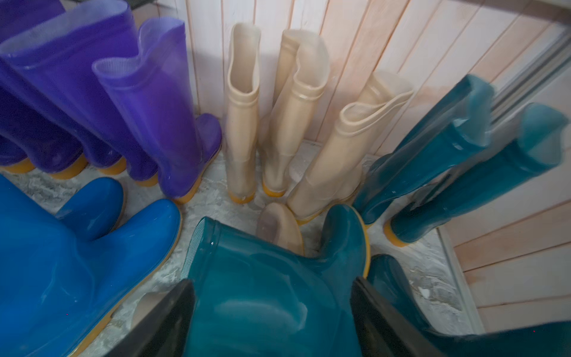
If the end purple boot at (145, 82) got shoved toward the blue boot at (449, 135), would it move to the right from the camera's view?
yes

If the gripper drifted off the beige rain boot at (328, 185) and ended up over the blue boot at (449, 135), which way did it drift, right or left?
right

If the image were rotated by 180 degrees, would the beige rain boot at (328, 185) lie to the right or left of the end purple boot at (145, 82)?
left

Trimming the image upward from its lower edge, which of the end purple boot at (145, 82) or the beige rain boot at (328, 185) is the last to be trimmed off?
the end purple boot

